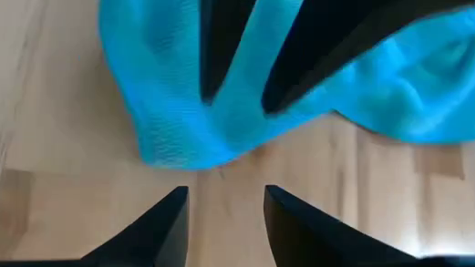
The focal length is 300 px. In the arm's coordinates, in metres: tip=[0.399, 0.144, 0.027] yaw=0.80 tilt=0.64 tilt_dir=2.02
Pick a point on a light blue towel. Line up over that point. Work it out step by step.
Light blue towel: at (410, 91)
Where the gripper would land: (205, 202)
Gap right in the image ≈ 0.123 m
Gap up in the image ≈ 0.065 m
Image right, in the arm's axes = (cos(yaw), sin(yaw)) = (cos(0.80), sin(0.80)) = (0.697, 0.717)
Image up, in the arm's axes = (-sin(yaw), cos(yaw)) = (-0.717, 0.697)
Move = gap right × image right + gap up × image up = 0.123 × (0.697, 0.717) + 0.065 × (-0.717, 0.697) = (0.039, 0.133) m
New position = tip + move = (0.399, 0.144) + (0.039, 0.133) = (0.438, 0.277) m
Distance to move = √(0.039² + 0.133²) = 0.139 m
Lined up before the move (within 0.02 m)? 0.139 ≥ 0.02, so no
